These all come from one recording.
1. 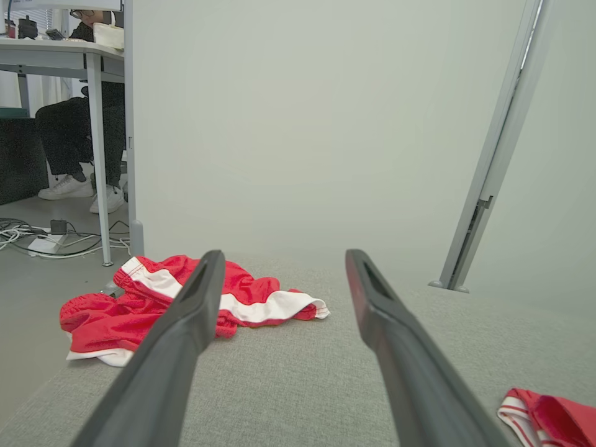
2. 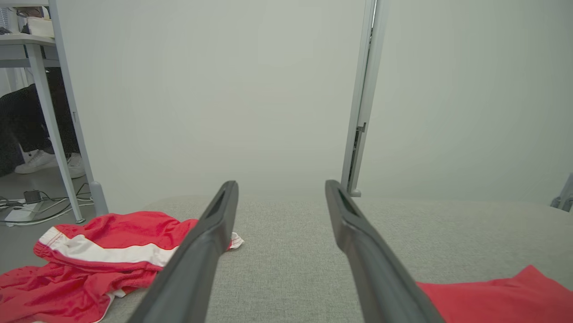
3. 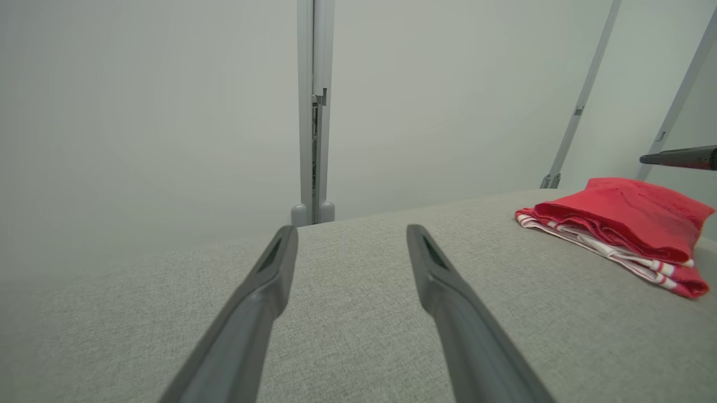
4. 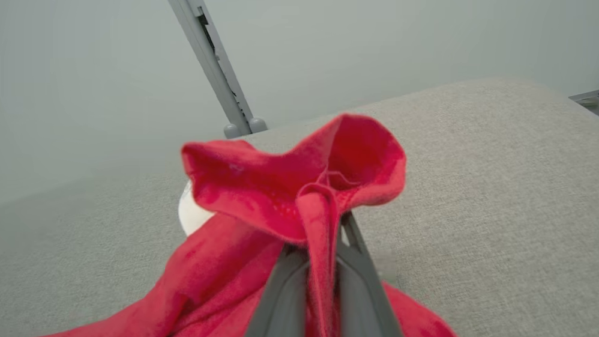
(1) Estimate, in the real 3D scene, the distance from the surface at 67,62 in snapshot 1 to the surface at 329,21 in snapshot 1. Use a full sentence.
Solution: The 3D distance between the surface at 67,62 in snapshot 1 and the surface at 329,21 in snapshot 1 comes to 964 millimeters.
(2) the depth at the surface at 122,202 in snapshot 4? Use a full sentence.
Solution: In camera coordinates, the surface at 122,202 in snapshot 4 has a depth of 370 millimeters.
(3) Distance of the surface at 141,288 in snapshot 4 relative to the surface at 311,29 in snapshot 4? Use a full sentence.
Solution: Measured in 3D, the distance from the surface at 311,29 in snapshot 4 to the surface at 141,288 in snapshot 4 is 586 millimeters.
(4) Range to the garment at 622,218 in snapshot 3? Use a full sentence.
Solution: The picture puts the garment at 622,218 in snapshot 3 at a depth of 303 millimeters.
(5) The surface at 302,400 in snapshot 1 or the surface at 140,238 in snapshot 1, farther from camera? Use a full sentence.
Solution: Of the surface at 302,400 in snapshot 1 and the surface at 140,238 in snapshot 1, the more distant from the viewpoint is the surface at 140,238 in snapshot 1.
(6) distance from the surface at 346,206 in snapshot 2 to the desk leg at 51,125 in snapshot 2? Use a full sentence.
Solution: The actual distance between the surface at 346,206 in snapshot 2 and the desk leg at 51,125 in snapshot 2 is close to 1287 millimeters.
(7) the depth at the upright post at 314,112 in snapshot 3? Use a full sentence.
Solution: Relative to the camera, the upright post at 314,112 in snapshot 3 sits at a depth of 597 millimeters.
